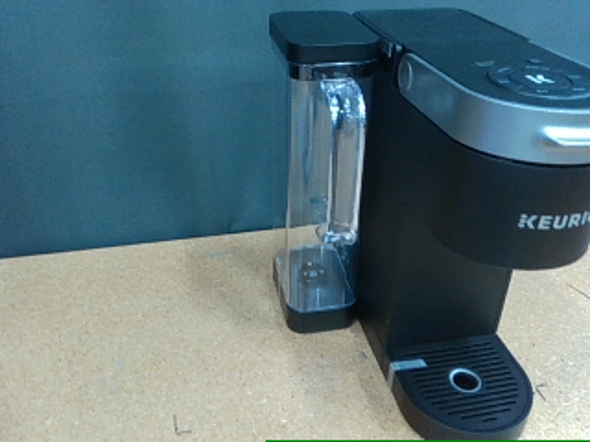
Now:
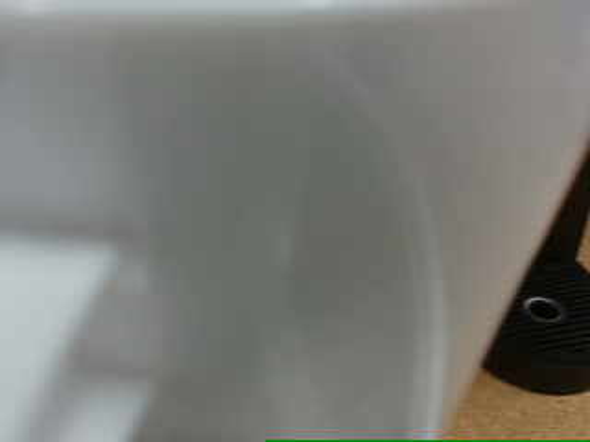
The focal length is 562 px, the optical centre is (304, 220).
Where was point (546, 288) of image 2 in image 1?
[469, 360]
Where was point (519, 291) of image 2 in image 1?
[444, 362]
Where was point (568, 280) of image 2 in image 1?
[488, 353]
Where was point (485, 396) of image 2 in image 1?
out of view
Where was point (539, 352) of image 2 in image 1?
[457, 420]
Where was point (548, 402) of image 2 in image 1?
out of view
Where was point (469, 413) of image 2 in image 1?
out of view
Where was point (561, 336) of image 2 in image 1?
[477, 405]
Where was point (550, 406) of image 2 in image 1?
out of view
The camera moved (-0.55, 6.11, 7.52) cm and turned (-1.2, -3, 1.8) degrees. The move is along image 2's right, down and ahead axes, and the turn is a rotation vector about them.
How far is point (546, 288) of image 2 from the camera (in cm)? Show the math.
Same point in image 1: (469, 360)
Lens distortion: small
Corrected for the turn = (469, 360) rotated by (1.2, 3, -1.8) degrees = (505, 344)
Parallax in y = 344 - 288 = 56 px
Pixels from centre = 344 - 220 = 124 px
Depth = (focal length · move down - pixels from centre · move ahead) / parallax = (562 · 6.11 - 124 · 7.52) / 56 = (3433.82 - 932.48) / 56 = 2501.34 / 56 = 44.7 cm
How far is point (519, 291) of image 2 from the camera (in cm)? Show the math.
Same point in image 1: (444, 362)
Lens distortion: small
Corrected for the turn = (444, 362) rotated by (1.2, 3, -1.8) degrees = (479, 347)
Parallax in y = 347 - 291 = 56 px
Pixels from centre = 347 - 220 = 127 px
Depth = (focal length · move down - pixels from centre · move ahead) / parallax = (562 · 6.11 - 127 · 7.52) / 56 = (3433.82 - 955.04) / 56 = 2478.78 / 56 = 44.3 cm
